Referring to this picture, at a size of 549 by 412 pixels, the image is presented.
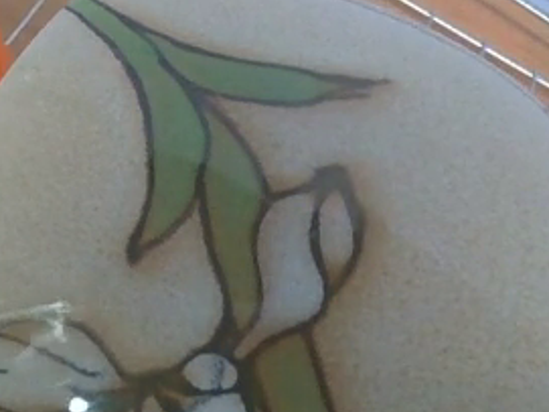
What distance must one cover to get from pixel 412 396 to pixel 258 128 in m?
0.027

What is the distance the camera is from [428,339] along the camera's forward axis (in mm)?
67

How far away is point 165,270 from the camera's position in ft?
0.219

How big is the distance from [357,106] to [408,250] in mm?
15

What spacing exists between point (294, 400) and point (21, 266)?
26 mm

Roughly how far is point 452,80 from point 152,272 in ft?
0.116

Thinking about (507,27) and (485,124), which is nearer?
(485,124)

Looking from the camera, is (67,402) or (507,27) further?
(507,27)

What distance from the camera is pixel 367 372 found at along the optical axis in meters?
0.066

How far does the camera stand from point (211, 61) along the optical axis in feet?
0.248

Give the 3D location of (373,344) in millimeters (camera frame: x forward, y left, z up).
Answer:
(66, -8, -12)

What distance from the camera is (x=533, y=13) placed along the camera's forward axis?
458 mm

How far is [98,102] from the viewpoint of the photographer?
0.073m

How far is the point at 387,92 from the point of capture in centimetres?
7.7

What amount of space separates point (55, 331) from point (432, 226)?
34 mm

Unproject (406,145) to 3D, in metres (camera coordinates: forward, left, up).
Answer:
(0.074, -0.012, 0.005)

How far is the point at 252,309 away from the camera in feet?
0.217

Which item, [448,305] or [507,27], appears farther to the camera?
[507,27]

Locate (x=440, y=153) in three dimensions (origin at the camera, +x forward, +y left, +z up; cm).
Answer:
(7.5, -1.5, 0.5)

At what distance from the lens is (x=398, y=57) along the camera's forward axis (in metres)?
0.080
